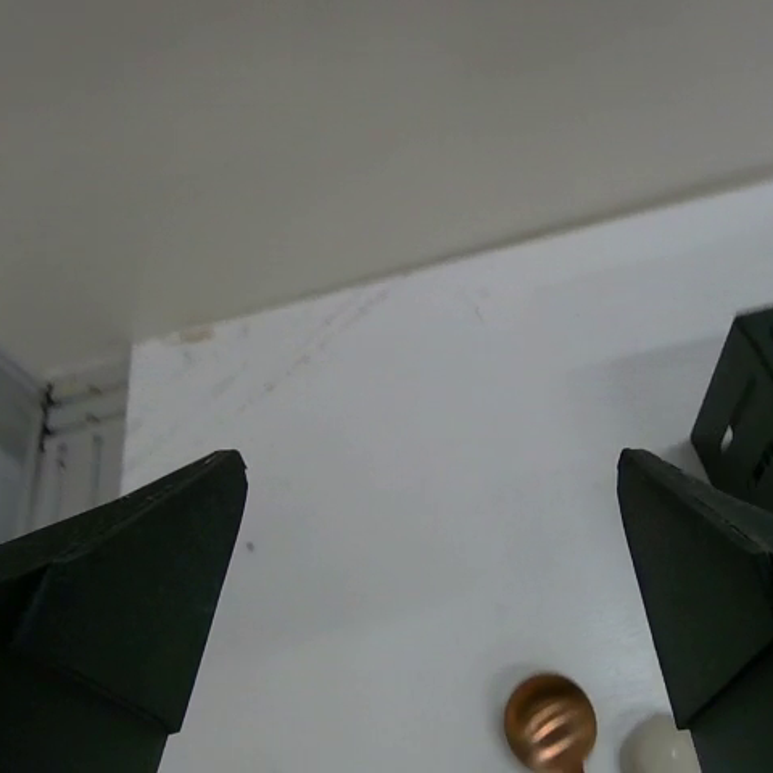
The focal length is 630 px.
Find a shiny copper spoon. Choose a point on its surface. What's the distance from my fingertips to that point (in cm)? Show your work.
Where the fingertips would meet: at (426, 464), depth ≈ 14.9 cm
Shiny copper spoon: at (548, 715), depth ≈ 32.6 cm
Ahead = object depth − fingertip depth = 32.6 − 14.9 = 17.7 cm
Right of the fingertips ≈ 5.7 cm
Down from the fingertips ≈ 15.1 cm
Total distance = √(ahead² + right² + down²) = √(17.7² + 5.7² + 15.1²) = 24.0 cm
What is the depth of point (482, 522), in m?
0.41
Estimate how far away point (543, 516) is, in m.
0.41
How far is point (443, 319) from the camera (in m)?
0.51
